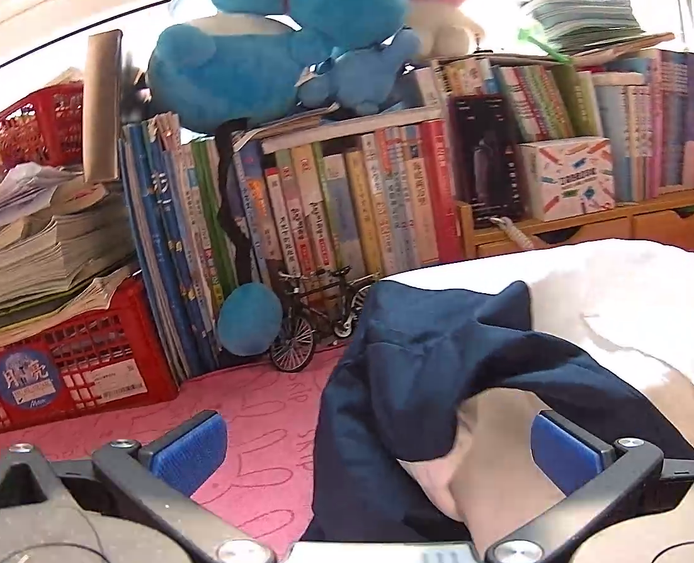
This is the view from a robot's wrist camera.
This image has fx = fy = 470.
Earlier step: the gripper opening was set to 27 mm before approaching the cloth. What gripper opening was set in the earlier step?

27 mm

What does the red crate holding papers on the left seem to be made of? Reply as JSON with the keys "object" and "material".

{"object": "red crate", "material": "plastic"}

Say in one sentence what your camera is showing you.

Your gripper is over a pink surface with dark blue and white cloth on it, in front of rows of books, a small model bicycle, red crates and blue plush toys.

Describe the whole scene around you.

Books stand in rows along the back, with blue plush toys on top and a small black model bicycle in front of them. Red crates and stacks of papers are on the left, and a wooden unit with drawers is on the right. Dark blue cloth and white fabric lie in front of you, beside a pink surface with a printed pattern.

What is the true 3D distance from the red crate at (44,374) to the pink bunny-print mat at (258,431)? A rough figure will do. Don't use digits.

ten inches

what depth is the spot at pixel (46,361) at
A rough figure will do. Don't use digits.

seventeen inches

